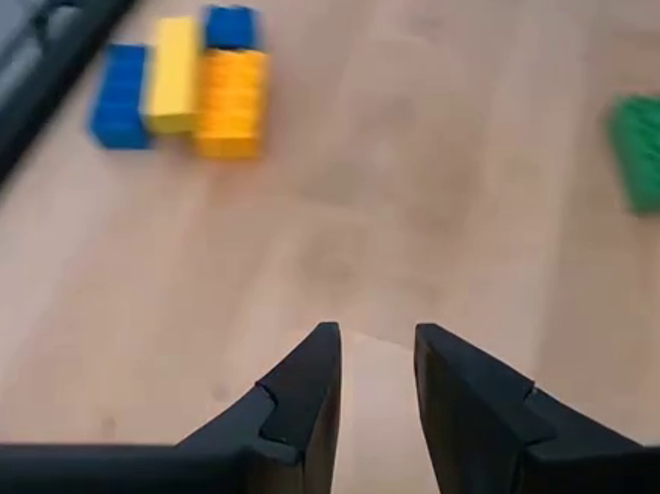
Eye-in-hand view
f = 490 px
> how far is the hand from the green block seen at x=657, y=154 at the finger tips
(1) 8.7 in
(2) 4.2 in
1
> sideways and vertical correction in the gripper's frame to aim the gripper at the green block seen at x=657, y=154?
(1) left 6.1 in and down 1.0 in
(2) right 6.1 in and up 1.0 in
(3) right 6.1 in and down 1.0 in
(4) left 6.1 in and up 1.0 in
2
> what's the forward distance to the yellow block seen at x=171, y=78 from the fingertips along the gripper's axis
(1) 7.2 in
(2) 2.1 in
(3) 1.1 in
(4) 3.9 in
1
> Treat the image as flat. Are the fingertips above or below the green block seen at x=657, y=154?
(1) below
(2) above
1
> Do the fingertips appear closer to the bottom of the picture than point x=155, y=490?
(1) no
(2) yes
1
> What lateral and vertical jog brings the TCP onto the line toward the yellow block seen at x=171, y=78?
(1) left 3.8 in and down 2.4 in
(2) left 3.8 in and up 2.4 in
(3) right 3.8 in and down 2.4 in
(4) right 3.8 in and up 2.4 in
2
